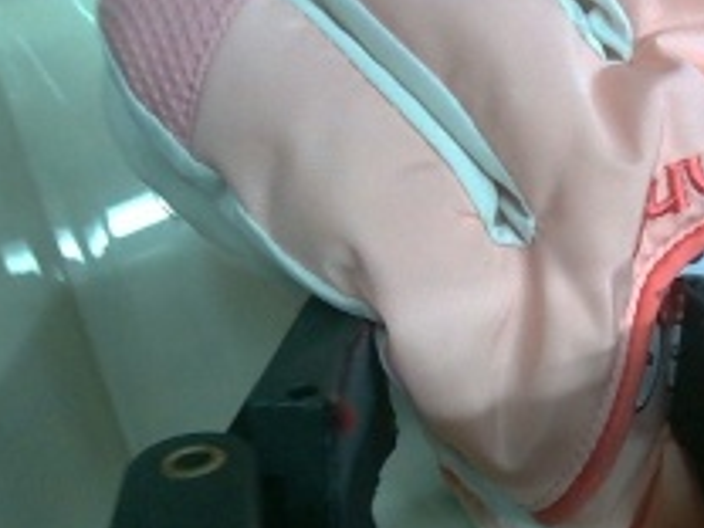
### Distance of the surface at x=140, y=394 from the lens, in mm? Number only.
154

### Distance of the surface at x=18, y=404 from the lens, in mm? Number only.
150

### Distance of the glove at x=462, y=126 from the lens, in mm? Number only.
89

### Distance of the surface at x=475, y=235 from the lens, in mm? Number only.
88

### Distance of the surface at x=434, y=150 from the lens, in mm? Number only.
89

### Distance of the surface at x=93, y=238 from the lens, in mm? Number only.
161

